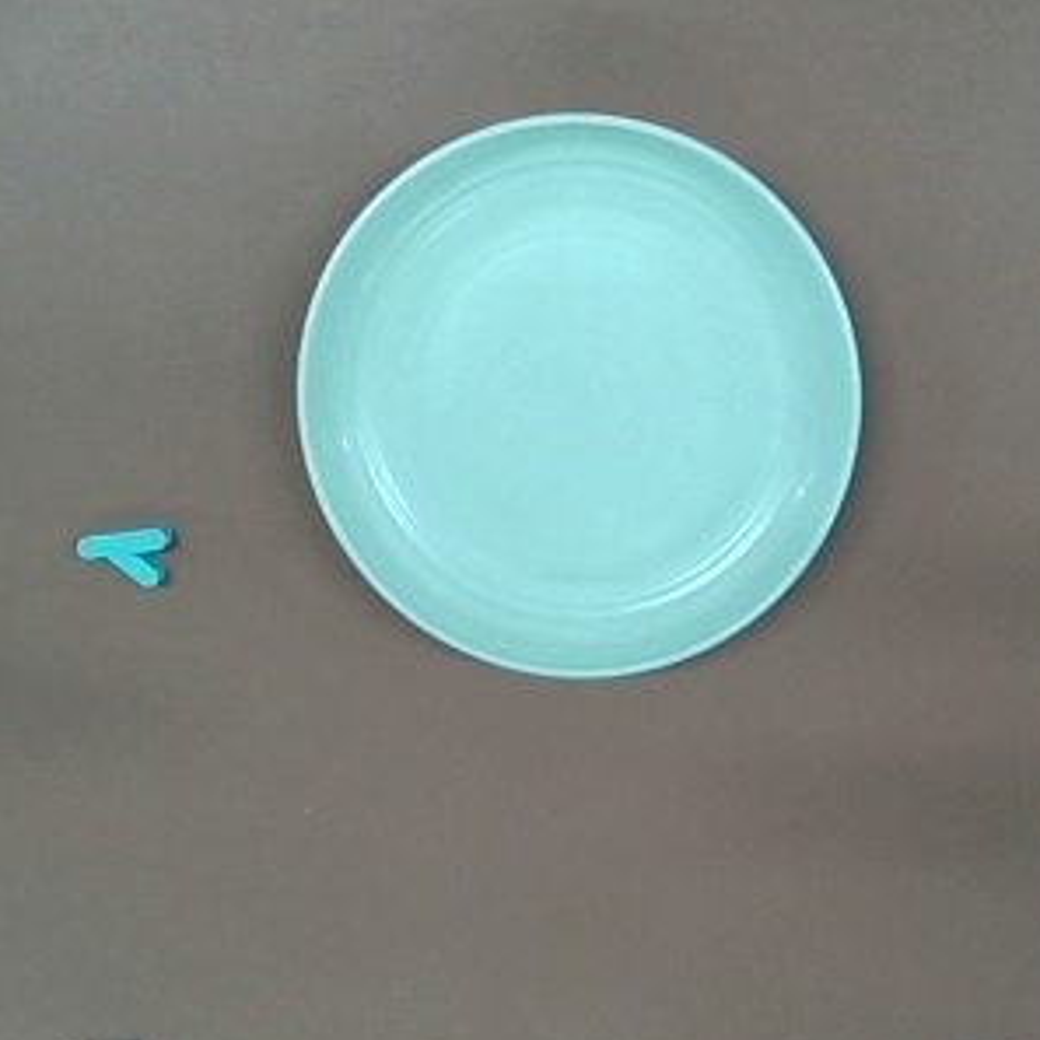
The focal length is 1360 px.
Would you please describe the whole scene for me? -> An empty, pale mint-green round plate with a raised rim rests on a plain brownish-grey surface. To its left lies a small, bright turquoise piece shaped like a V on its side. Nothing else stands out on the surface.
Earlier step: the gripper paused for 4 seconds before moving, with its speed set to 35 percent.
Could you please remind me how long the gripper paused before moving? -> The gripper paused for 4 seconds.
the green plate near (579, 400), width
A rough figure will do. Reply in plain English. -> In reality, the green plate near (579, 400) is 20 cm wide.
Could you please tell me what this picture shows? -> It shows a round, pale green plate and a small turquoise V-shaped object on a plain brownish-grey surface.
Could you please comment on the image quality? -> The image is a little soft and grainy, but the main objects are clear.
